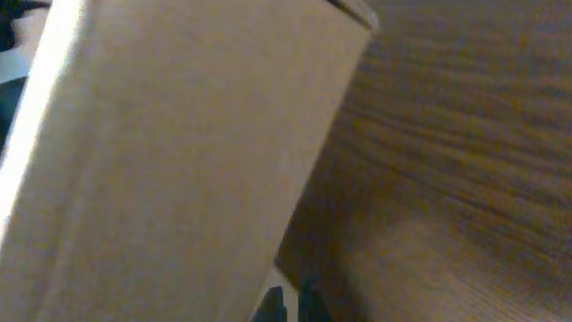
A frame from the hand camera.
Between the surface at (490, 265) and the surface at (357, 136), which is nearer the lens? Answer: The surface at (490, 265) is closest.
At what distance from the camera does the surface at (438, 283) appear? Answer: Depth: 123 mm.
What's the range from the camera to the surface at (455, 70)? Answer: It's roughly 111 mm from the lens.
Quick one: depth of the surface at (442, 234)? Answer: Maybe 120 mm.
